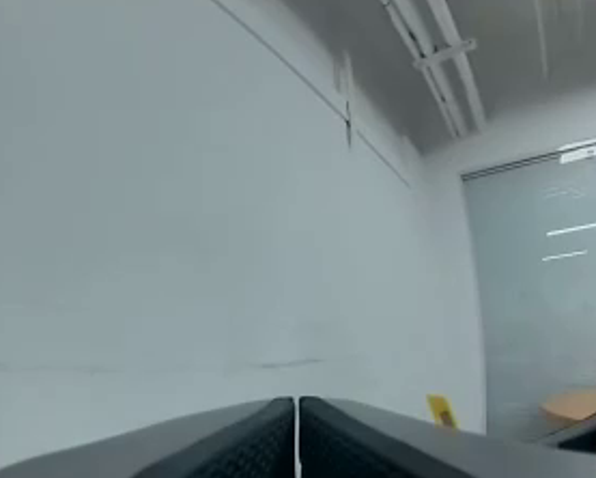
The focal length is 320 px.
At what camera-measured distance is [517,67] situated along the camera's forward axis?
7.254ft

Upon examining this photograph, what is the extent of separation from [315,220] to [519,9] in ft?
8.847

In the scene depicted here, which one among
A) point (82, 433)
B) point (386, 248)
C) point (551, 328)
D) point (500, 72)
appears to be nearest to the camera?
point (82, 433)

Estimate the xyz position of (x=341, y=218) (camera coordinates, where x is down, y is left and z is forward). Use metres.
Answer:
(-0.081, -0.170, 1.273)

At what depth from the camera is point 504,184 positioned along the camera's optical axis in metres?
2.138

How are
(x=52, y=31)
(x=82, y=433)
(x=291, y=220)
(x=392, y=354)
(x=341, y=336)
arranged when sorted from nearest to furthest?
(x=82, y=433) → (x=52, y=31) → (x=291, y=220) → (x=341, y=336) → (x=392, y=354)

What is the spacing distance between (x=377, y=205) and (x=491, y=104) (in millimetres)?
1658

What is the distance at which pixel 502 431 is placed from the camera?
173.4cm

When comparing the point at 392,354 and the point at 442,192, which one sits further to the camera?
the point at 442,192

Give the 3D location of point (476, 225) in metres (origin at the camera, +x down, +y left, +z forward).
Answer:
(-0.106, -1.305, 2.201)

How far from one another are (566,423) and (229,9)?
209.7 cm

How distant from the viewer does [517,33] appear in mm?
2248

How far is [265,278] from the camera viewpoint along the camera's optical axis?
0.876 metres

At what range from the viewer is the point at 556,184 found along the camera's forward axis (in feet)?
6.257

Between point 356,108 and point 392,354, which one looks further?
point 356,108

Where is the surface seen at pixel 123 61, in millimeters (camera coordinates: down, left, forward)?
(-403, 392, 630)

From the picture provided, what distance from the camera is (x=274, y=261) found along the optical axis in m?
0.917

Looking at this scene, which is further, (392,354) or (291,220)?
(392,354)

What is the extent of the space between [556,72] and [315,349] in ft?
9.144

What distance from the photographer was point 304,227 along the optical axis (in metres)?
1.066

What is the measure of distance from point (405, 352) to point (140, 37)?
1625 mm

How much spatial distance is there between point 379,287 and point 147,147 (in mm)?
1113

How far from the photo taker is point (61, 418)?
1.385 feet
